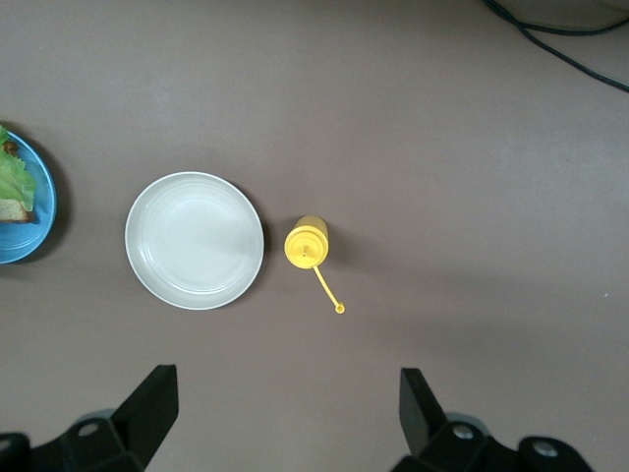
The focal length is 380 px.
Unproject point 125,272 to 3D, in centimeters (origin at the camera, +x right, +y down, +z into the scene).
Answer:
(-28.9, 5.3, 57.0)

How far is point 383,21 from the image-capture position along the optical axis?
0.50 metres

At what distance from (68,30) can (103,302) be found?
38.8 cm

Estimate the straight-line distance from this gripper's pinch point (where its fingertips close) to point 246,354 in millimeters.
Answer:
448

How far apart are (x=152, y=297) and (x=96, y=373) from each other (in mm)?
161

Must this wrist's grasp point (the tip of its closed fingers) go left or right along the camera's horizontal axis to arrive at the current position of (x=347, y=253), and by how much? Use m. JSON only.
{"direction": "right", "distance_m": 0.055}

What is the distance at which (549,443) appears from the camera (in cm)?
9.5

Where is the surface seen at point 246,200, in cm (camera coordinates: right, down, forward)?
(-9.6, -5.1, 51.9)

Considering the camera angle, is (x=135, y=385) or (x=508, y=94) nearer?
(x=508, y=94)

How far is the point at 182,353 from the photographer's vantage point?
58.7 centimetres

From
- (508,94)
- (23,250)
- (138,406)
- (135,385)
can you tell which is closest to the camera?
(138,406)

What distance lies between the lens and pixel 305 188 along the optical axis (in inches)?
21.30

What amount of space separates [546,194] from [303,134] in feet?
1.16

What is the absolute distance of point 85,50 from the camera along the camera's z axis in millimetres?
522

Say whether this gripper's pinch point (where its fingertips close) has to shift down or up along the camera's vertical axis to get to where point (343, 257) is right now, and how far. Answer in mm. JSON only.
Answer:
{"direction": "up", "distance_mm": 31}

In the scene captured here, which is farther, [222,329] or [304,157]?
[222,329]

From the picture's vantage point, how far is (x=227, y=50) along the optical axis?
1.691ft

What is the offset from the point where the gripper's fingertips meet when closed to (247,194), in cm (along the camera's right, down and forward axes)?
(-8.9, -12.2, 38.1)

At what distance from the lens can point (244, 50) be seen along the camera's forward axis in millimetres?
515

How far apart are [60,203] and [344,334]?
46.5 cm

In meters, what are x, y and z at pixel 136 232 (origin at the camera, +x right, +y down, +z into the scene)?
(-0.258, -0.007, 0.540)

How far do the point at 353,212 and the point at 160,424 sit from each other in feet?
1.43

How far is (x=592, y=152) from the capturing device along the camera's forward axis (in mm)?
520

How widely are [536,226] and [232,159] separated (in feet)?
1.45

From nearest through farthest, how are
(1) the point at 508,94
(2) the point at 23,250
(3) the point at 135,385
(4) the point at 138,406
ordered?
(4) the point at 138,406
(1) the point at 508,94
(2) the point at 23,250
(3) the point at 135,385

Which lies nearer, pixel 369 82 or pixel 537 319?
pixel 369 82

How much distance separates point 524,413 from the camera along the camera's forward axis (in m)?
0.58
